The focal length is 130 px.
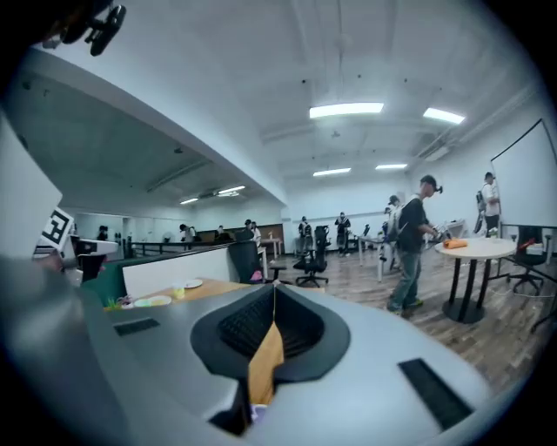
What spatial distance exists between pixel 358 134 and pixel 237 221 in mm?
6098

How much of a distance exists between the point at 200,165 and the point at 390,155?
7.15 meters

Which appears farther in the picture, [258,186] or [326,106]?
[258,186]

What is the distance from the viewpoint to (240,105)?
2.11 m

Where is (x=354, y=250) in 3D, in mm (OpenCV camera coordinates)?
(3281, 1214, 5008)

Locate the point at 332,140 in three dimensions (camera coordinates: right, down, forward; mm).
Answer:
(1720, -2506, 3487)

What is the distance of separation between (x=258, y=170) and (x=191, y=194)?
554.0 centimetres

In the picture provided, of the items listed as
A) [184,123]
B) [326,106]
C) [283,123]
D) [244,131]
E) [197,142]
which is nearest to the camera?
[184,123]

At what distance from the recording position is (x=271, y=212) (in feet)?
19.84

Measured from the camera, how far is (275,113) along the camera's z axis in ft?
8.27

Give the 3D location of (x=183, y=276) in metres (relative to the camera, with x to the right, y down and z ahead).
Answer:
(-0.738, 0.431, 0.856)

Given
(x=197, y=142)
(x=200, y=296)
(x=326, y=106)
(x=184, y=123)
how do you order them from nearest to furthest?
(x=200, y=296) → (x=184, y=123) → (x=197, y=142) → (x=326, y=106)

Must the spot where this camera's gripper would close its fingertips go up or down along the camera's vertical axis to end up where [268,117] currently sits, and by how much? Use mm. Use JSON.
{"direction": "up", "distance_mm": 2540}

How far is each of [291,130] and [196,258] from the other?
11.660 ft

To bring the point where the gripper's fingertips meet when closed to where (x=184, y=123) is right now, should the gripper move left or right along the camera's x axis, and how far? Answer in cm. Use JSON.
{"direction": "left", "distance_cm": 91.1}

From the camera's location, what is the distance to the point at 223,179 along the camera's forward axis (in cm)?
553.5

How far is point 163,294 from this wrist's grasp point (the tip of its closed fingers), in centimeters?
95.0

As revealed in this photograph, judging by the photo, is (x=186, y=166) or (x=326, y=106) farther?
(x=186, y=166)

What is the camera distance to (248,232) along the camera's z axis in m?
1.77

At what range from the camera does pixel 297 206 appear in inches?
222.77

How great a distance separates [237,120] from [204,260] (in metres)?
2.38

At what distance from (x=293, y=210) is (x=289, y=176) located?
149.6cm

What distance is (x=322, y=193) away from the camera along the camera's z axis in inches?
210.89

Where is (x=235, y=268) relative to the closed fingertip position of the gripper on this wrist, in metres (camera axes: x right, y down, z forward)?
(-0.520, 0.539, 1.450)

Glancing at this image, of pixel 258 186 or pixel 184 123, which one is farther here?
pixel 258 186

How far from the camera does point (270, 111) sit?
96.92 inches

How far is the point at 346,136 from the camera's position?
3.24m
